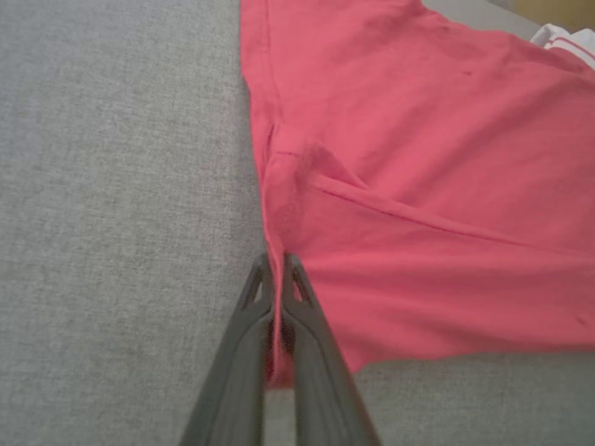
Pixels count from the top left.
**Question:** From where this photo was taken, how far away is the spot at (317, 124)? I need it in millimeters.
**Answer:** approximately 160 millimeters

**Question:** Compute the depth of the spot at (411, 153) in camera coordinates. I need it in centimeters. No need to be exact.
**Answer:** approximately 17 centimeters

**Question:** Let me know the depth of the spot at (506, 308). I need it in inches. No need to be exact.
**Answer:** approximately 6 inches

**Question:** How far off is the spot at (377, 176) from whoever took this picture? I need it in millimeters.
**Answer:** approximately 160 millimeters

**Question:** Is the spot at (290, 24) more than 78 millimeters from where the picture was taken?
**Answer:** yes

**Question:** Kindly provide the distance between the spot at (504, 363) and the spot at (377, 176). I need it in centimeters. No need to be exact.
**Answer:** approximately 11 centimeters

